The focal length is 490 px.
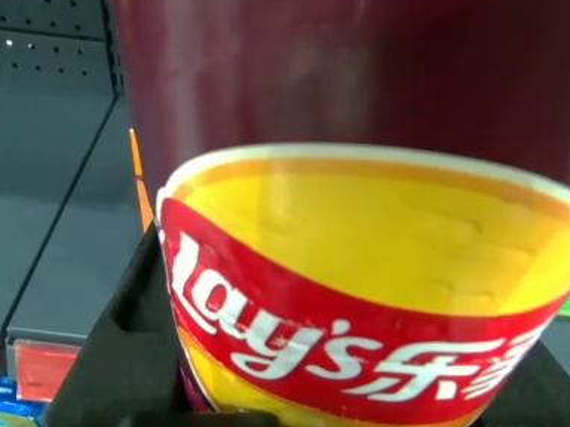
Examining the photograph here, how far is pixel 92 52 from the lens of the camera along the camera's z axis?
1.453ft

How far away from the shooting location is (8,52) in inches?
17.45

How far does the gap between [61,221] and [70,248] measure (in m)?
0.03

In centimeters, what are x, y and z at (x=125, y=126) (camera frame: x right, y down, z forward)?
(-14.7, -8.0, 43.9)

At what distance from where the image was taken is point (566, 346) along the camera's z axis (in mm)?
353

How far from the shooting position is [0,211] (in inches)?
14.40

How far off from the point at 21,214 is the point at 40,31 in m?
0.18

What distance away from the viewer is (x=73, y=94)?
45.9 centimetres

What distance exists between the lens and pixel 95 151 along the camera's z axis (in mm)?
414

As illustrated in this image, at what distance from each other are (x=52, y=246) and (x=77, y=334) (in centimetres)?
7.7

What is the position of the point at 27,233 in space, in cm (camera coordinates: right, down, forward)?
(-19.3, 1.5, 35.6)

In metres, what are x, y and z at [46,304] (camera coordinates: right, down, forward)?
(-0.160, 0.061, 0.321)

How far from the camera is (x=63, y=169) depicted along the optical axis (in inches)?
15.68

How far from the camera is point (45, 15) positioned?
41.9 cm

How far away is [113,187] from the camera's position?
39.2 cm
